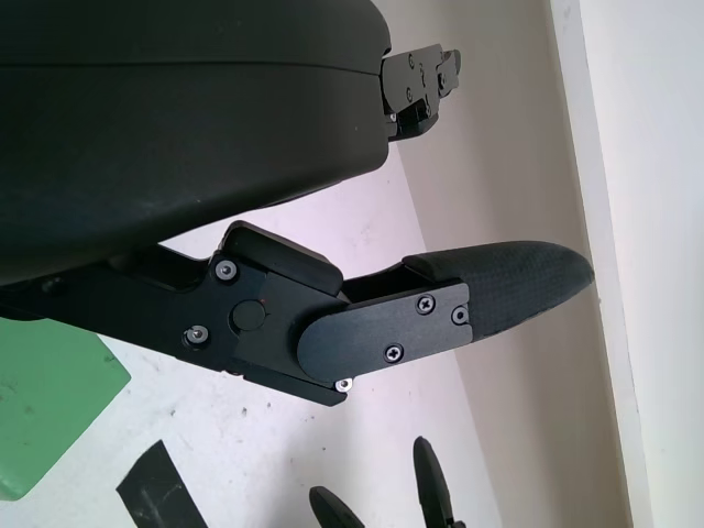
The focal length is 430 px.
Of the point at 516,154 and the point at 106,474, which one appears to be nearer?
the point at 106,474

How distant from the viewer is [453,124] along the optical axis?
589 millimetres

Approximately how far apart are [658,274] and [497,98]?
13.15 inches

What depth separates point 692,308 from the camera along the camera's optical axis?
60.7 cm

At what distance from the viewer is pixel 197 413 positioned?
234 millimetres

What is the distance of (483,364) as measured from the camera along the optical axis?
0.715m

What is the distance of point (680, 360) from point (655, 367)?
0.114 ft

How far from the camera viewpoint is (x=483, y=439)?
0.773 metres

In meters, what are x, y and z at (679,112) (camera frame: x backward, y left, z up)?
(-0.519, -0.398, 0.179)

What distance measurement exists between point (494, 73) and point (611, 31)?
0.133 meters

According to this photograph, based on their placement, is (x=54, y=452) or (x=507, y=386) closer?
(x=54, y=452)

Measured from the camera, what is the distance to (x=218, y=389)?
0.252 m

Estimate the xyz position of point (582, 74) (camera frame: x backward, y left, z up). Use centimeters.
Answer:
(-52.0, -28.1, 22.6)

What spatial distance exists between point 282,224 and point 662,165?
0.501 m

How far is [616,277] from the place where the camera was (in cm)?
60.9

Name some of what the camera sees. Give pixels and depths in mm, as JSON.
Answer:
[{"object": "green block", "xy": [45, 407], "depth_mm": 116}]

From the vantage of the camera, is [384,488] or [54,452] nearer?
[54,452]

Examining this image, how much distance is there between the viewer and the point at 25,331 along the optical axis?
0.114m
